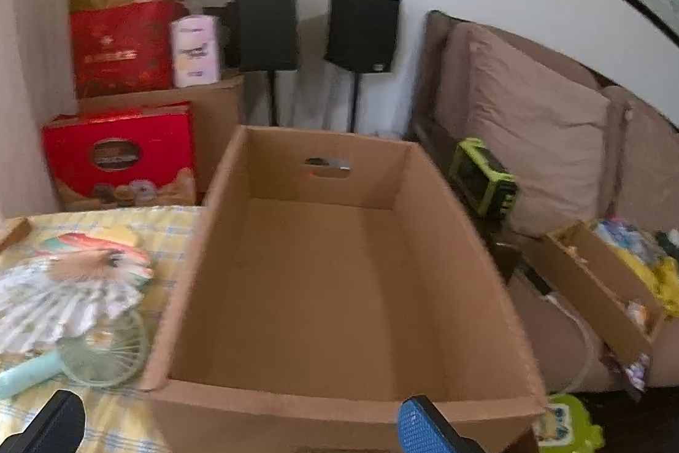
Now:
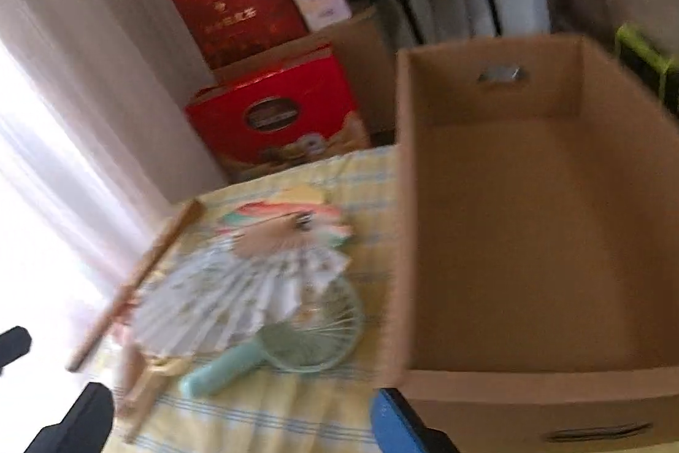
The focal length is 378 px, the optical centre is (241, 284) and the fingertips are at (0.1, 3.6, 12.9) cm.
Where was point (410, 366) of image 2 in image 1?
[168, 376]
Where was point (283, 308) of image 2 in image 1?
[80, 326]
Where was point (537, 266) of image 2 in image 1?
[314, 324]
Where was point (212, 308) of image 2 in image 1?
[21, 318]
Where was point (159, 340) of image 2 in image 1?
out of view
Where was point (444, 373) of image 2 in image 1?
[199, 385]
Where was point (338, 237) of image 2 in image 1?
[140, 277]
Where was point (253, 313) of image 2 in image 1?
[54, 326]
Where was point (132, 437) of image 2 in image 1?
out of view
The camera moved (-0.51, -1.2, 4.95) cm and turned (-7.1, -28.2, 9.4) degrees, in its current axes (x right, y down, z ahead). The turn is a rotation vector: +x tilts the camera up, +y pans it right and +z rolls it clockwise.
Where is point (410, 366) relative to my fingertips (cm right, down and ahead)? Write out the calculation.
Same point in image 1: (168, 376)
Lens distortion: too large to triangulate
Estimated depth ≈ 14.2 cm
Right of the camera ≈ 7.0 cm
Down from the camera ≈ 3.4 cm
From the fingertips = (right, down, depth) - fingertips = (7.0, 3.4, 14.2) - (0.1, 3.6, 12.9) = (6.9, -0.2, 1.3) cm
If I closed now, would that point be between the fingertips? no
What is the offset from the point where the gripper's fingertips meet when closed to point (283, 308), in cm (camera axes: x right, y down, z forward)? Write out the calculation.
Same point in image 1: (80, 326)
Lens distortion: too large to triangulate
Estimated depth ≈ 25.0 cm
Right of the camera = (x - centre x) · depth / focal length = (283 - 241) · 25.0 / 378 = 2.8 cm
Down from the camera = (y - centre y) · depth / focal length = (308 - 284) · 25.0 / 378 = 1.6 cm
From the fingertips = (right, down, depth) - fingertips = (2.8, 1.6, 25.0) - (0.1, 3.6, 12.9) = (2.7, -2.0, 12.1) cm
If I closed now, would that point be between the fingertips? no
